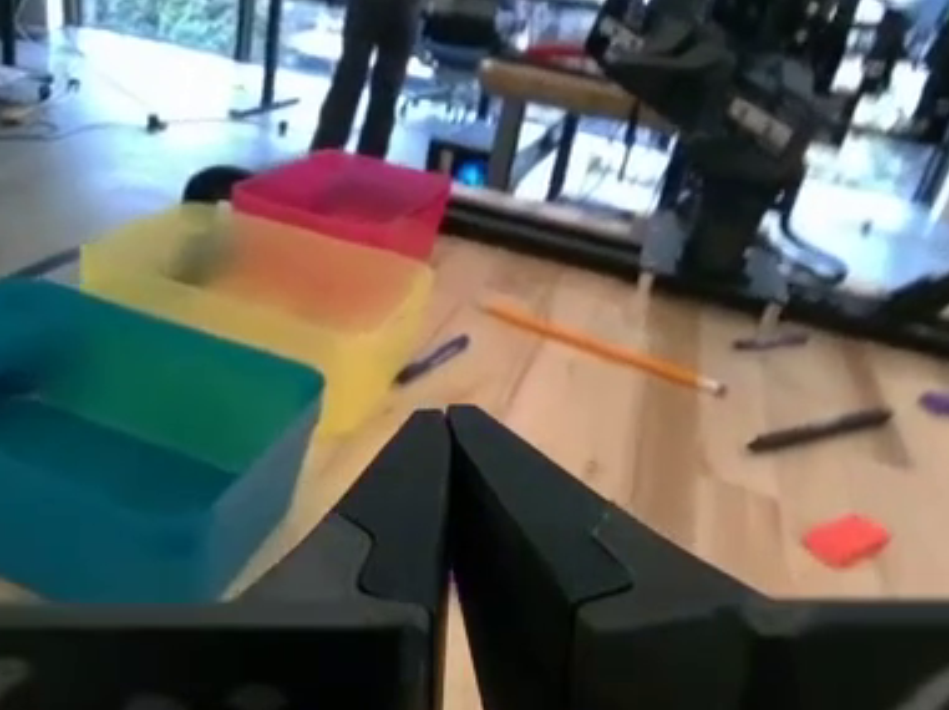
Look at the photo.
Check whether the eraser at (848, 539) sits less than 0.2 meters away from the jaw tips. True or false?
False
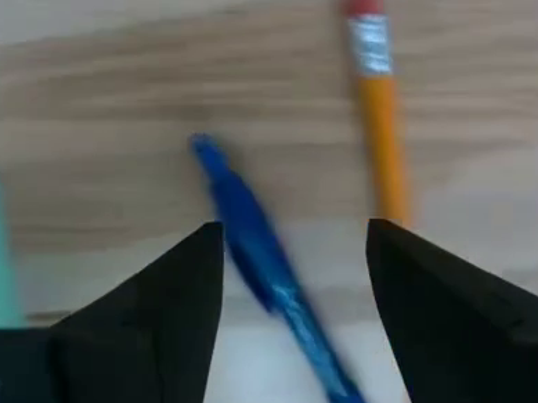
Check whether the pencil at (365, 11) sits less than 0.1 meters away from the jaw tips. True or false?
True
